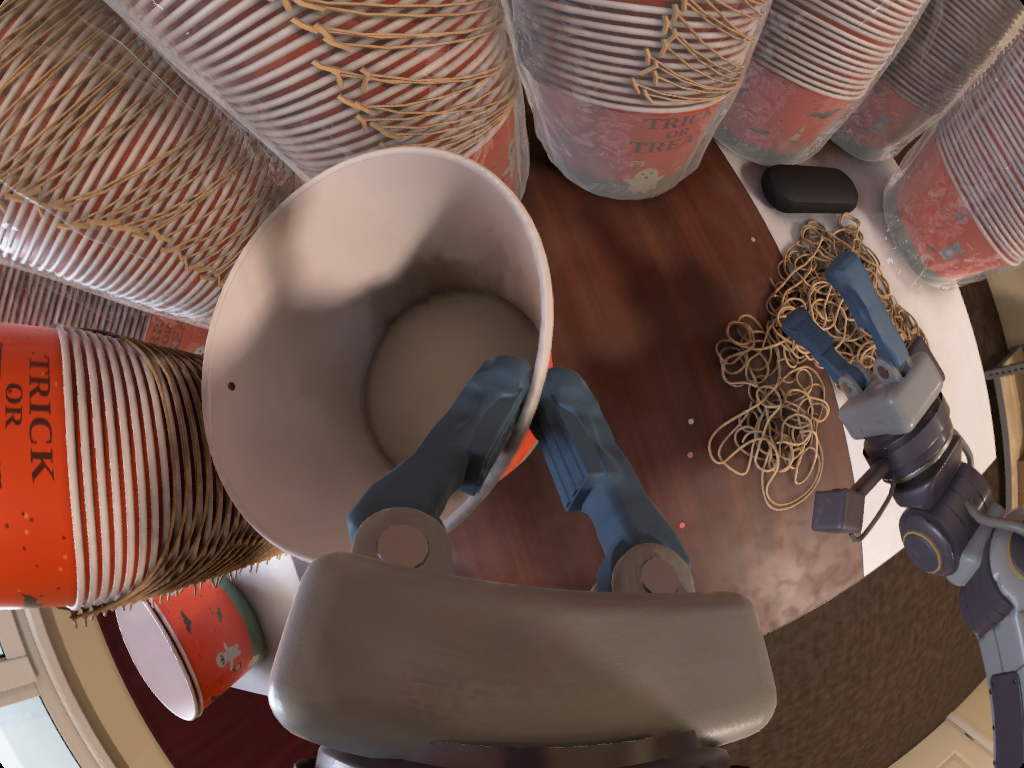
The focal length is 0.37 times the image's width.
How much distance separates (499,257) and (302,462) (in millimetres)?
156

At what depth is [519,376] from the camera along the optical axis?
10.7 cm

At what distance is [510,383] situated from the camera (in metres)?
0.104

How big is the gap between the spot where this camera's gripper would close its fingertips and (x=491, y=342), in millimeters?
137

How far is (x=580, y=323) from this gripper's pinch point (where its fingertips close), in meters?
0.218

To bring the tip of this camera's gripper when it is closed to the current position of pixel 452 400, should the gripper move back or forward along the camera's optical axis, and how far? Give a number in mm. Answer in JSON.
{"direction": "forward", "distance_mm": 132}

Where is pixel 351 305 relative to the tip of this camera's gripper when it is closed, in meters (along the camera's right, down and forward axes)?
(-0.113, -0.054, 0.115)

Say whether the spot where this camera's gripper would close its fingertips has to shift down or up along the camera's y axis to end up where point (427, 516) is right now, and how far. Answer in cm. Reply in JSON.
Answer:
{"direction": "down", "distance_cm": 2.3}

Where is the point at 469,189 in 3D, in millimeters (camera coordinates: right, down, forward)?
(-18, -82, 148)

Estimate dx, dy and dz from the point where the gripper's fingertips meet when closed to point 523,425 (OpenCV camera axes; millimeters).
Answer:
(-2, 10, -16)

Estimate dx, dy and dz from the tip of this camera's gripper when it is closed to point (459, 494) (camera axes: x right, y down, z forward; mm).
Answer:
(-38, 67, 105)

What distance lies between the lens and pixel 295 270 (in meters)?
0.190

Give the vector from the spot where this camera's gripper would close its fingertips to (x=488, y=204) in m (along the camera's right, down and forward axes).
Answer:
(-0.015, -0.076, 0.024)

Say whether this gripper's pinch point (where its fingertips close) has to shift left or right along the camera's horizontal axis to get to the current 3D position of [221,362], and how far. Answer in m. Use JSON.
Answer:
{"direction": "left", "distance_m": 0.158}

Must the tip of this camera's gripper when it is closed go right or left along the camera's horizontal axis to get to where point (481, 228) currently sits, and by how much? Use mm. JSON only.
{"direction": "left", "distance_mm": 21}

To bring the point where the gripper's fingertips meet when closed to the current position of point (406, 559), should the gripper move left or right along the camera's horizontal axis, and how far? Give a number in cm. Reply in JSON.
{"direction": "left", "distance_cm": 2.3}

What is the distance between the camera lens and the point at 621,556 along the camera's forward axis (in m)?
0.075

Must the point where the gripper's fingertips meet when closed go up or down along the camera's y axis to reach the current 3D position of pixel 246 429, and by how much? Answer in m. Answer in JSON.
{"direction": "down", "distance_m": 0.023}

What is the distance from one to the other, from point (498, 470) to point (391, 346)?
195 mm

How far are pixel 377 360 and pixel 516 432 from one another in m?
0.199
